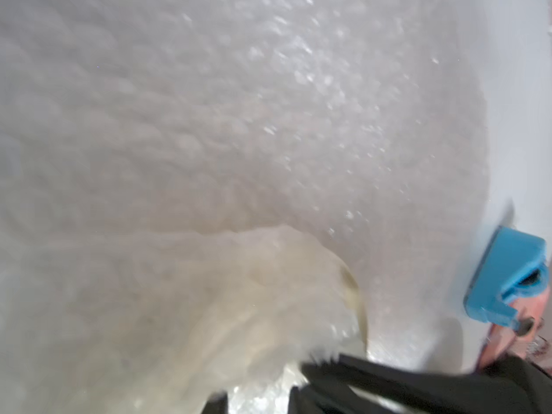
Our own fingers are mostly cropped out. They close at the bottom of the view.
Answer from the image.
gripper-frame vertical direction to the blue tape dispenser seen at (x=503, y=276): down
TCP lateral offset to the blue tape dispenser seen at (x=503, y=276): right: 10.3 inches
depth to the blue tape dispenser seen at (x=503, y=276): 12.4 inches
